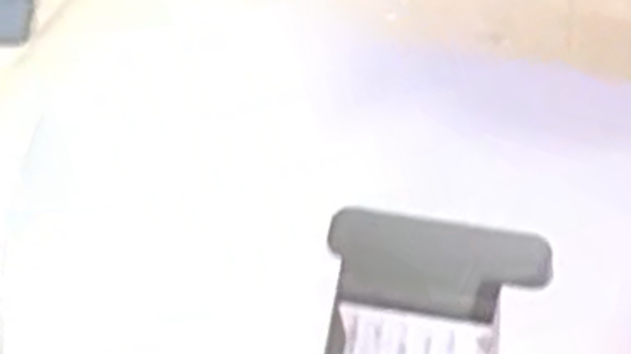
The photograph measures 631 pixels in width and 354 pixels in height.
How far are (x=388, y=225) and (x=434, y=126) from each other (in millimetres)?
106

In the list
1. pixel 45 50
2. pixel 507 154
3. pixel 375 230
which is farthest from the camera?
pixel 45 50

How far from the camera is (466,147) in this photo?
0.485m

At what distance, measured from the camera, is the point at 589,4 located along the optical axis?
0.589 metres

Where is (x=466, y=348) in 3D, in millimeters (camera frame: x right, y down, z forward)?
(53, 60, 384)

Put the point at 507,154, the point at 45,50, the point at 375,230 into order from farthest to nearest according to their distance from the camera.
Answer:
the point at 45,50 → the point at 507,154 → the point at 375,230

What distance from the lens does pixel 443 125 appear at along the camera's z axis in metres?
0.497

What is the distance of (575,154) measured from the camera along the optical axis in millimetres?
469

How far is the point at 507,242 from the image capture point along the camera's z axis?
0.400 m

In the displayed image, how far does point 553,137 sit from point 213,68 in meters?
0.165

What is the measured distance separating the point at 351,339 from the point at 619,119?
17.5 cm

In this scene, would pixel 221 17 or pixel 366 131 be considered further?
pixel 221 17

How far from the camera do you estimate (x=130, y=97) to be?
527mm

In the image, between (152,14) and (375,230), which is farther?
(152,14)

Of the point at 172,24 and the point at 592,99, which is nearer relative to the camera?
the point at 592,99

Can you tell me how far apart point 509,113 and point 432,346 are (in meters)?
0.154

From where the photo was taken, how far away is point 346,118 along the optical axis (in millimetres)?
502

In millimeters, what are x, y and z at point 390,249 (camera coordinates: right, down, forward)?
(28, 27, 410)

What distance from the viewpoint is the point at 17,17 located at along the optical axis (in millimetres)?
537

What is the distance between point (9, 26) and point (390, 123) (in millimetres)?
197

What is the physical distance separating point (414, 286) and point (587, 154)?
4.06 inches

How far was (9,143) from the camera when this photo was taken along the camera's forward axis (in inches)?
21.26

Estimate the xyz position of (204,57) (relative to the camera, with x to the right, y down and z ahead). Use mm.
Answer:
(-55, -59, 534)
